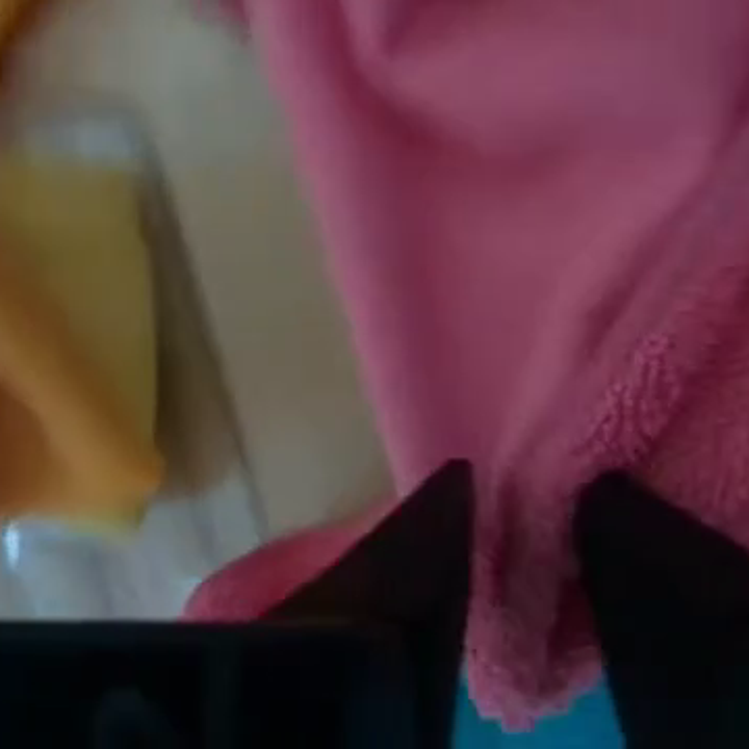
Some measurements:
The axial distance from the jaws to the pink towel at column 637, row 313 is 0.009 meters.
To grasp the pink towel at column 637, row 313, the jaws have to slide right.
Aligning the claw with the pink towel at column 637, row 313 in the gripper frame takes 0.016 meters to the right and 0.029 meters up.
